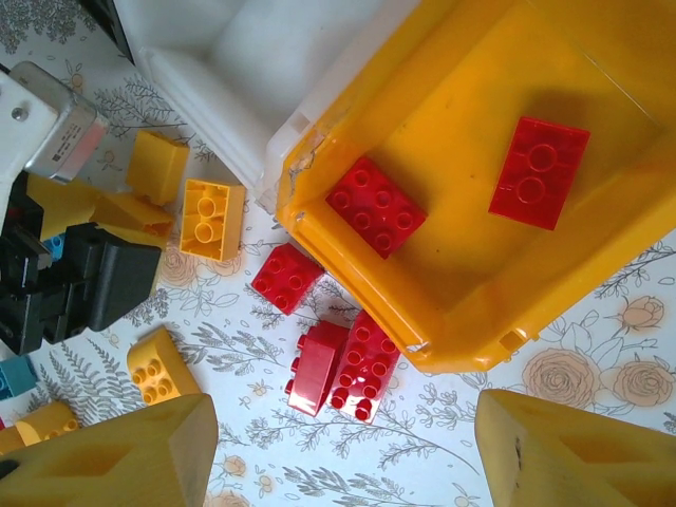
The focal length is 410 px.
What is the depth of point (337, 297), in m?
0.263
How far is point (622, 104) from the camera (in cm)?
20.2
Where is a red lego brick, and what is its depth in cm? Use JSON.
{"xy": [383, 216], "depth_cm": 22.4}
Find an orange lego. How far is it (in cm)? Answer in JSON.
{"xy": [161, 374], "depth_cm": 29.1}
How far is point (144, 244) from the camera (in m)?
0.248
